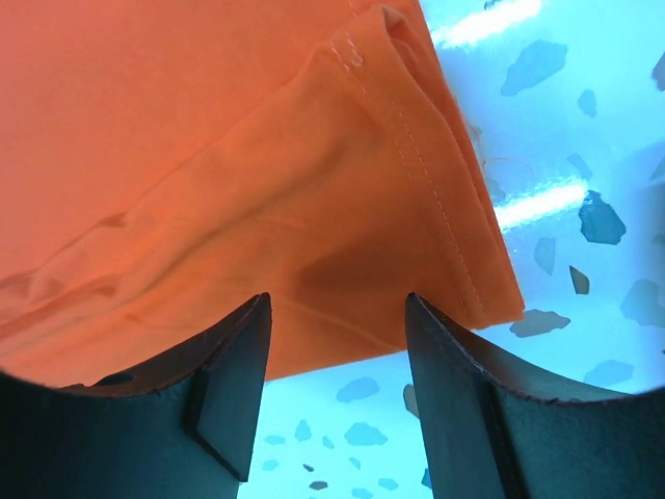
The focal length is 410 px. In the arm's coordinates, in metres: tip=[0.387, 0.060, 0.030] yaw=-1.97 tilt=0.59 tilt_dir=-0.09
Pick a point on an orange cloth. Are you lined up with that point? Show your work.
Orange cloth: at (206, 155)
Going straight down, the gripper lands at: (344, 291)
Offset right in the image: about -0.053 m
Offset up in the image: about 0.053 m
Image right, in the arm's axes = (cos(yaw), sin(yaw)) = (cos(-1.97), sin(-1.97)) = (-0.389, -0.921)
Image up, in the arm's axes = (-sin(yaw), cos(yaw)) = (0.921, -0.389)
Move = offset right * image right + offset up * image up = -0.053 * (-0.389, -0.921) + 0.053 * (0.921, -0.389) = (0.069, 0.028) m
Goal = tip + move = (0.387, 0.060) + (0.069, 0.028) = (0.456, 0.088) m
Length of the move = sqrt(0.069^2 + 0.028^2) = 0.074 m
Lined up (within 0.02 m)? 0.074 >= 0.02, so no
